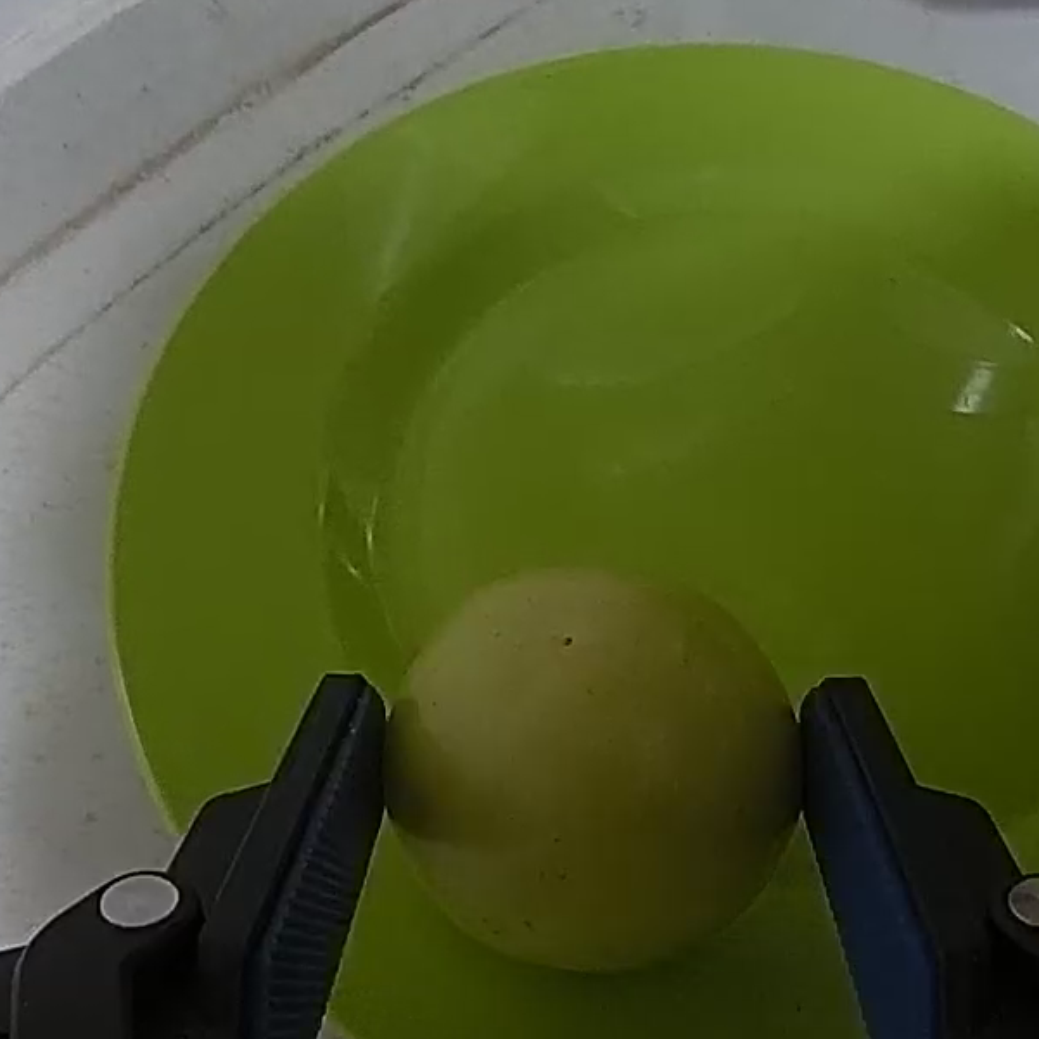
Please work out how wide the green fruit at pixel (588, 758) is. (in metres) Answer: 0.045
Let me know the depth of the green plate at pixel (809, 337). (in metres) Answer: 0.204
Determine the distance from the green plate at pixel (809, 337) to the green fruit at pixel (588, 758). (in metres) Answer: 0.122
